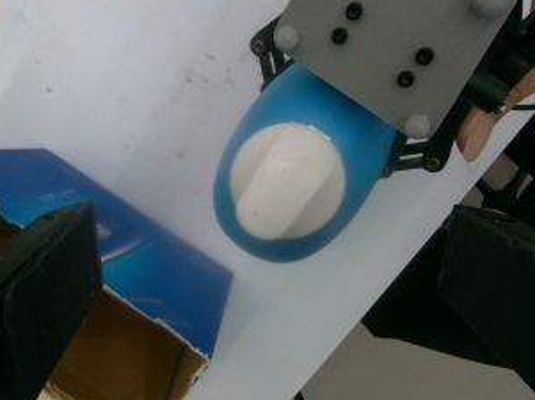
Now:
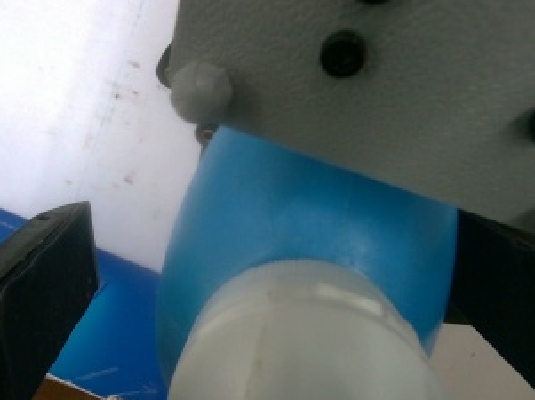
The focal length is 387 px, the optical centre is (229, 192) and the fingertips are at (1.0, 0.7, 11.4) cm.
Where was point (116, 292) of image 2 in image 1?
[157, 247]
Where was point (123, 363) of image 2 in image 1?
[165, 299]
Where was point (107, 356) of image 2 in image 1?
[154, 290]
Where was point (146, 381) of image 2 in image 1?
[183, 317]
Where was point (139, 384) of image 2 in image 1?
[178, 318]
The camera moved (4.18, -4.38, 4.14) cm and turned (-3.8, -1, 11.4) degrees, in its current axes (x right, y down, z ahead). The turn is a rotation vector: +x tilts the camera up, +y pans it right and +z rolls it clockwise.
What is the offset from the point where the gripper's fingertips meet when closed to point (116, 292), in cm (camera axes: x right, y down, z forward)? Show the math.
Match in image 1: (157, 247)
Lens distortion: small
With the camera's turn undone = (157, 247) rotated by (3.8, 1, -11.4) degrees = (174, 233)
Shift in y = 233 - 292 = -59 px
Pixels from centre = 233 - 192 = 41 px
Depth = (focal length * move down - pixels from centre * move ahead) / shift = (387 * (-4.38) - 41 * 4.14) / (-59) = (-1695.06 - 169.74) / (-59) = -1864.8 / (-59) = 31.6 cm
Right of the camera = (x - centre x) * depth / focal length = (116 - 229) * 31.6 / 387 = -9.2 cm
Down from the camera = (y - centre y) * depth / focal length = (292 - 192) * 31.6 / 387 = 8.2 cm
Offset = (right, down, depth) - fingertips = (-9.2, 8.2, 31.6) - (1.0, 0.7, 11.4) = (-10.2, 7.5, 20.2) cm
Between the fingers? no
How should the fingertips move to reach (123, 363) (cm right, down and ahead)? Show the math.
Match in image 1: (165, 299)
Lens distortion: small
With the camera's turn undone = (165, 299) rotated by (3.8, 1, -11.4) degrees = (192, 281)
Shift in y = 281 - 363 = -82 px
Pixels from centre = 281 - 192 = 89 px
Depth = (focal length * move down - pixels from centre * move ahead) / shift = (387 * (-4.38) - 89 * 4.14) / (-82) = (-1695.06 - 368.46) / (-82) = -2063.52 / (-82) = 25.2 cm
Right of the camera = (x - centre x) * depth / focal length = (123 - 229) * 25.2 / 387 = -6.9 cm
Down from the camera = (y - centre y) * depth / focal length = (363 - 192) * 25.2 / 387 = 11.1 cm
Offset = (right, down, depth) - fingertips = (-6.9, 11.1, 25.2) - (1.0, 0.7, 11.4) = (-7.9, 10.4, 13.8) cm
Between the fingers? no
